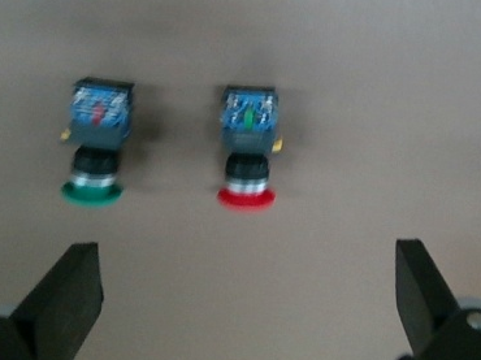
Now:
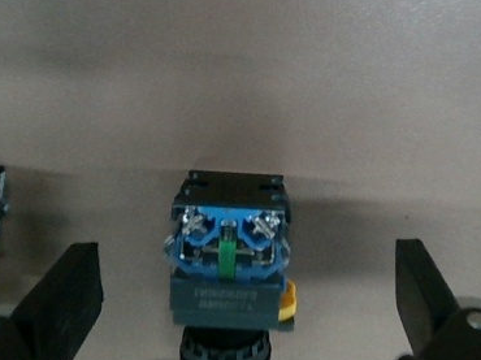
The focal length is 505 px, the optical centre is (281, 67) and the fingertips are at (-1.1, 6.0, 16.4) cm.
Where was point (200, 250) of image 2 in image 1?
[236, 116]
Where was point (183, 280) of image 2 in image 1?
[228, 130]
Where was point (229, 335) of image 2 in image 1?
[249, 157]
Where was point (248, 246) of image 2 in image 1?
[258, 114]
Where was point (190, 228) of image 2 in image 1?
[231, 105]
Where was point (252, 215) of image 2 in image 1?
[260, 99]
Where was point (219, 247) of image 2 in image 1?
[244, 114]
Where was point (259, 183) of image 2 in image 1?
[262, 88]
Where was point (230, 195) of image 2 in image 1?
[249, 90]
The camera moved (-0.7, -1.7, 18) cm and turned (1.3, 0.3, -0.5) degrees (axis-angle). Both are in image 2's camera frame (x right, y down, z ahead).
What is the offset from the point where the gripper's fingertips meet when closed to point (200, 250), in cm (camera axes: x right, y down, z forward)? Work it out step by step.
Match in image 1: (236, 116)
Lens distortion: small
Without the rotation = (236, 116) rotated by (-1.3, -0.3, 0.5) degrees = (233, 127)
Parallax in y = 127 - 250 = -123 px
Pixels from centre = 127 - 67 = 60 px
Depth = (focal length × move down - pixels from centre × move ahead) / parallax = (505 × (-1.7) - 60 × 18) / (-123) = (-858.5 - 1080) / (-123) = -1938.5 / (-123) = 15.8 cm
Right of the camera = (x - centre x) × depth / focal length = (200 - 281) × 15.8 / 505 = -2.5 cm
Down from the camera = (y - centre y) × depth / focal length = (250 - 67) × 15.8 / 505 = 5.7 cm
Offset = (right, down, depth) - fingertips = (-2.5, 5.7, 15.8) - (-1.1, 6.0, 16.4) = (-1.4, -0.3, -0.6) cm
Between the fingers? yes
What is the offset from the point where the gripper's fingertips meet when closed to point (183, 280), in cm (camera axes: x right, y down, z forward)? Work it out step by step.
Match in image 1: (228, 130)
Lens distortion: small
Without the rotation = (228, 130) rotated by (-1.3, -0.3, 0.5) degrees = (225, 141)
Parallax in y = 141 - 280 = -139 px
Pixels from centre = 141 - 67 = 74 px
Depth = (focal length × move down - pixels from centre × move ahead) / parallax = (505 × (-1.7) - 74 × 18) / (-139) = (-858.5 - 1332) / (-139) = -2190.5 / (-139) = 15.8 cm
Right of the camera = (x - centre x) × depth / focal length = (183 - 281) × 15.8 / 505 = -3.1 cm
Down from the camera = (y - centre y) × depth / focal length = (280 - 67) × 15.8 / 505 = 6.7 cm
Offset = (right, down, depth) - fingertips = (-3.1, 6.7, 15.8) - (-1.1, 6.0, 16.4) = (-2.0, 0.7, -0.6) cm
Between the fingers? maybe
